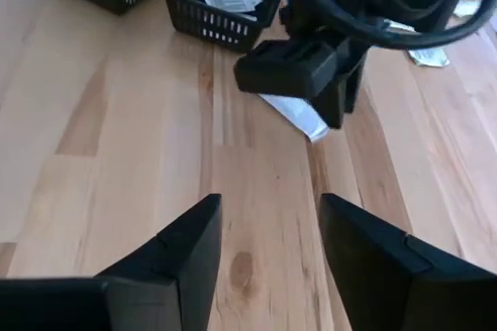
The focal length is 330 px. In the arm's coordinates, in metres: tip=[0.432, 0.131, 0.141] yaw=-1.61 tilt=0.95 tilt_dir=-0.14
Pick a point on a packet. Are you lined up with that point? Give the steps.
Packet: at (297, 116)
Where the gripper would land if it went straight down: (230, 290)
Error right in the image ≈ 0.061 m
Error up in the image ≈ 0.162 m
Image right, in the arm's axes = (cos(yaw), sin(yaw)) = (cos(-1.61), sin(-1.61)) = (-0.039, -0.999)
Image up, in the arm's axes = (-sin(yaw), cos(yaw)) = (0.999, -0.039)
Move = error right × image right + error up × image up = 0.061 × (-0.039, -0.999) + 0.162 × (0.999, -0.039) = (0.159, -0.067) m
New position = tip + move = (0.432, 0.131) + (0.159, -0.067) = (0.591, 0.064) m
Distance to move = √(0.159² + (-0.067)²) = 0.173 m
Lined up (within 0.02 m)? 0.173 ≥ 0.02, so no
